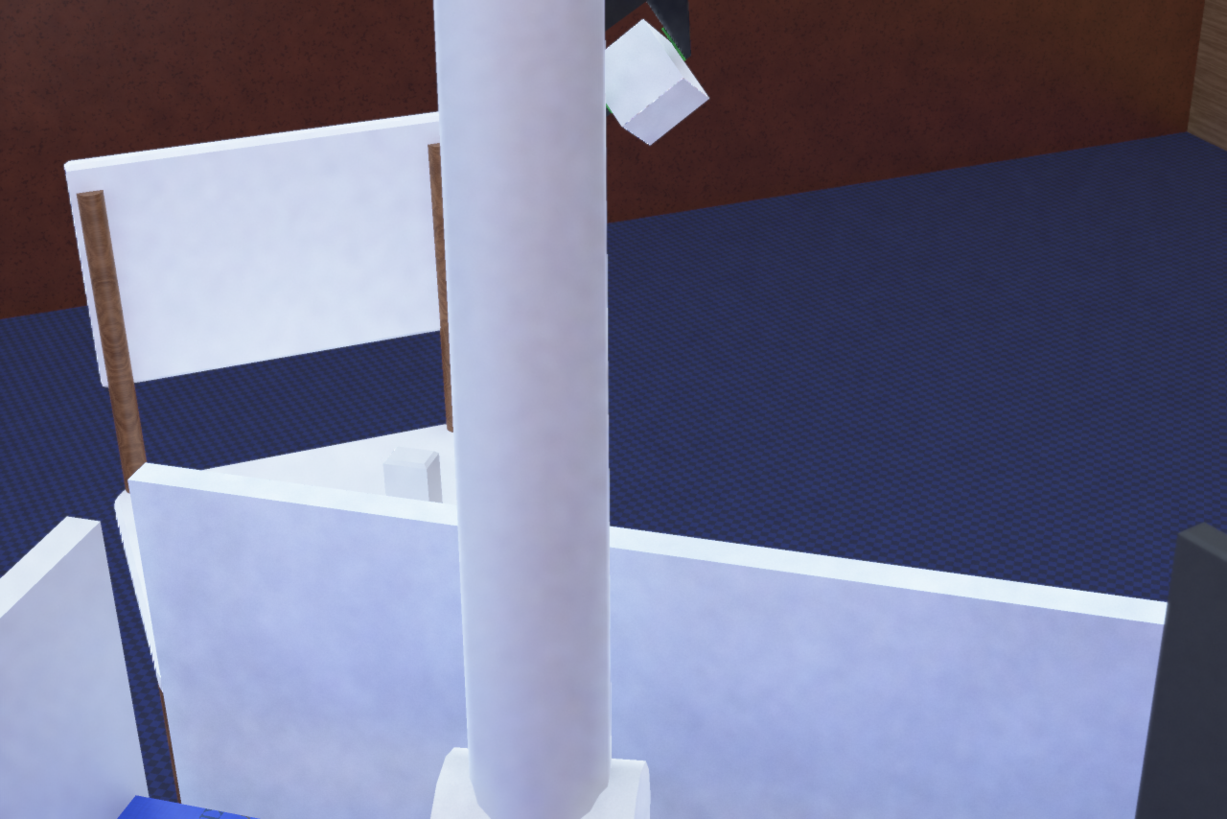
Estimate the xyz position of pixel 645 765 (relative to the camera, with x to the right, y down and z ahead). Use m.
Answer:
(0.015, 0.163, 0.818)

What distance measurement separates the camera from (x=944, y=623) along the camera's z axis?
2.960ft

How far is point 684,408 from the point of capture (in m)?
3.184

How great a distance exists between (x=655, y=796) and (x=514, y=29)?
513mm

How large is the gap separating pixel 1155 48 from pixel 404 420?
219.8 centimetres

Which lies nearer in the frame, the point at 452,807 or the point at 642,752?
the point at 452,807

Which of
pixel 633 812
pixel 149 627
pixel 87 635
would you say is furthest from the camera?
pixel 149 627

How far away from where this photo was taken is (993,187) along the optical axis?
4119mm

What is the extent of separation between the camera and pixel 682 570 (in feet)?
3.059

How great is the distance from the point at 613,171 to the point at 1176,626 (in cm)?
357.1

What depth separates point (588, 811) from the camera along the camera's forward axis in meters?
0.781

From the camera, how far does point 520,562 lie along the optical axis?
724mm

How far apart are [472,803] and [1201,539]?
1.547ft

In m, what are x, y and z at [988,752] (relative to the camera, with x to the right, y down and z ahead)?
(0.195, 0.178, 0.930)

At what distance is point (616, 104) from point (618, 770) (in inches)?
17.05

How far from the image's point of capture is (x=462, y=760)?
808 millimetres

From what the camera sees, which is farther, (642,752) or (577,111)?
(642,752)

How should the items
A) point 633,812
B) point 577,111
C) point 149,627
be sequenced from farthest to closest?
point 149,627
point 633,812
point 577,111

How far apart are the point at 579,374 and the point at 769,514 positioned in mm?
2180

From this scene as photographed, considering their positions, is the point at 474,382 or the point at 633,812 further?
the point at 633,812

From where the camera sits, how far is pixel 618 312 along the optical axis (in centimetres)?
355.0

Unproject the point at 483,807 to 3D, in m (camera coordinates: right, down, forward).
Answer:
(-0.057, 0.174, 0.785)

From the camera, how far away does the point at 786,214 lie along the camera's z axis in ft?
13.109
